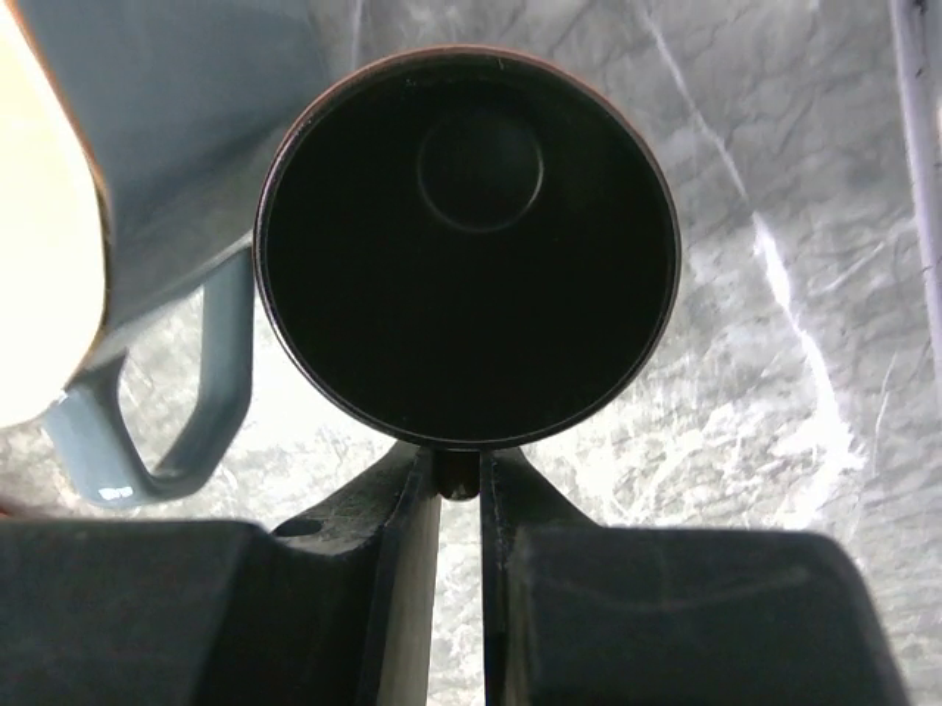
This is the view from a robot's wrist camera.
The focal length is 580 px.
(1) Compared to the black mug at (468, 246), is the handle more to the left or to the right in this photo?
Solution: Left.
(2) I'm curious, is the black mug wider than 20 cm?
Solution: No.
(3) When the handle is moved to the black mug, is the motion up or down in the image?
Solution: Up.
